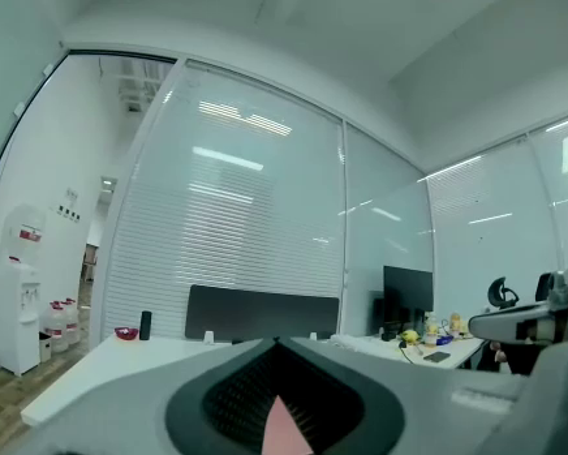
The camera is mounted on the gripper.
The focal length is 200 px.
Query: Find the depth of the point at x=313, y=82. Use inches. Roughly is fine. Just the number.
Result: 57
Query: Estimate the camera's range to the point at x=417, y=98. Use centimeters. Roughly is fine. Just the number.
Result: 202
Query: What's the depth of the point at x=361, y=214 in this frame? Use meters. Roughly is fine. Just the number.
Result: 1.33
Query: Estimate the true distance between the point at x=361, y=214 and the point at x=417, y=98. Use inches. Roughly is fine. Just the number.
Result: 81
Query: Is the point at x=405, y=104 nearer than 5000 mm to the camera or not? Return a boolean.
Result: true
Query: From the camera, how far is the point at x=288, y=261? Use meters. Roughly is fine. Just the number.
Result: 1.01
